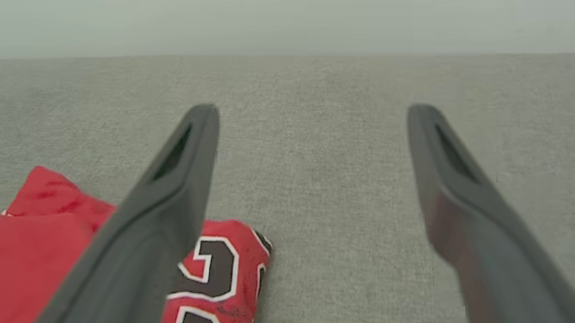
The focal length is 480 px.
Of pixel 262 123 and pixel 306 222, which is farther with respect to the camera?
pixel 262 123

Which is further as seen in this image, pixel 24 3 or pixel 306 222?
pixel 24 3

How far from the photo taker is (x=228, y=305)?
0.249 metres

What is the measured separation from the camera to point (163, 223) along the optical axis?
3.31 inches

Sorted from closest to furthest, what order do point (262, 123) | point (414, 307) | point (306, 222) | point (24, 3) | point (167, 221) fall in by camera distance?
point (167, 221)
point (414, 307)
point (306, 222)
point (262, 123)
point (24, 3)

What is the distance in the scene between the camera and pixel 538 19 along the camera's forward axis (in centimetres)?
60.3

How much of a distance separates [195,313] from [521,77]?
1.164 feet

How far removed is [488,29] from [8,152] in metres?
0.585

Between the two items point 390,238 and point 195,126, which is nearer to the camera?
point 195,126

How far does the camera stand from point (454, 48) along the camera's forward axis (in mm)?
649

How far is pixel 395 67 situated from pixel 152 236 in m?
0.423

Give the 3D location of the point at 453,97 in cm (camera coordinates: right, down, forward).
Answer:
(14.7, -5.6, 40.9)

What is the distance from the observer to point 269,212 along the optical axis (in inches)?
12.89

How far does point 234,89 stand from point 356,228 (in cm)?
21.2

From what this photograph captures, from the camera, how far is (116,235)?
0.079 m

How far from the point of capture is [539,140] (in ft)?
1.155

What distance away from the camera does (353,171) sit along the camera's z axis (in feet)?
1.137

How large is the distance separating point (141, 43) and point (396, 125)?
50.7 centimetres

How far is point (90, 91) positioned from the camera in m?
0.490

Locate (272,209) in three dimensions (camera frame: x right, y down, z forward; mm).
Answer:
(-9, 31, 328)

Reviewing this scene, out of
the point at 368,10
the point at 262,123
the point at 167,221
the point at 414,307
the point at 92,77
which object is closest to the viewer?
the point at 167,221

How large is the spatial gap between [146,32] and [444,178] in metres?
0.720

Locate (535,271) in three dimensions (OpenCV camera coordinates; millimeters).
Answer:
(36, 16, 70)
